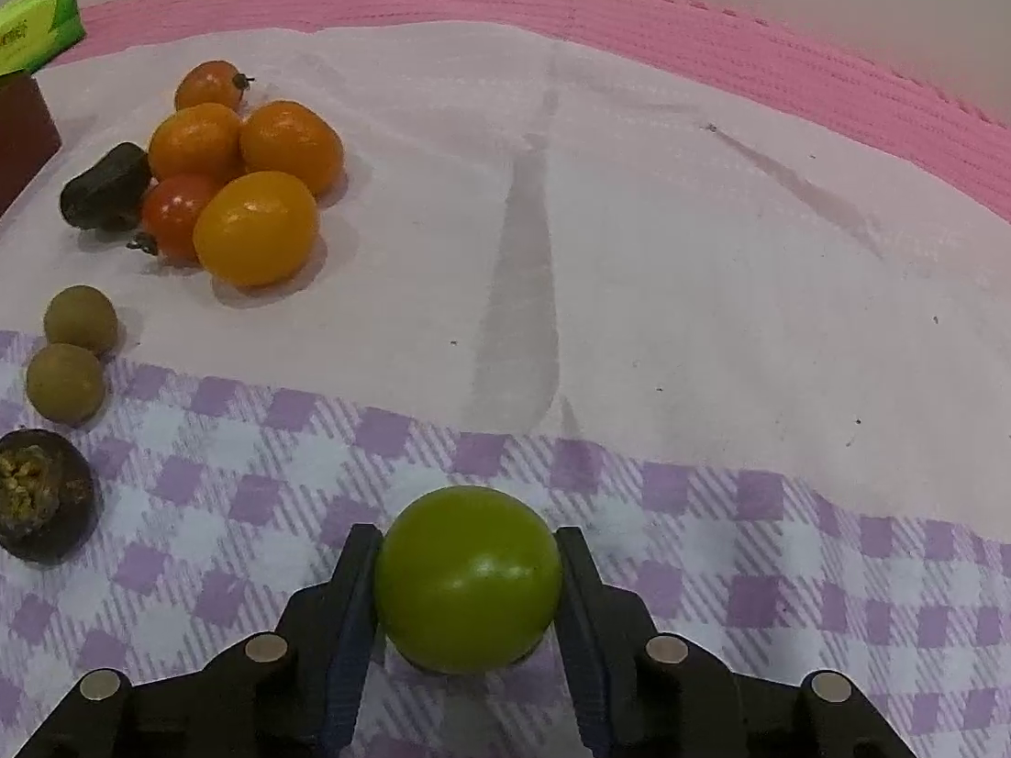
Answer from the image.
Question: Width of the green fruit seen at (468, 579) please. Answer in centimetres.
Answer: Probably around 3 centimetres.

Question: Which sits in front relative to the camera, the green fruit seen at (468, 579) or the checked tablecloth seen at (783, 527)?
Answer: The green fruit.

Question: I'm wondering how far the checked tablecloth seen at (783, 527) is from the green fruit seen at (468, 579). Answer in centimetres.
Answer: 9 centimetres or so.

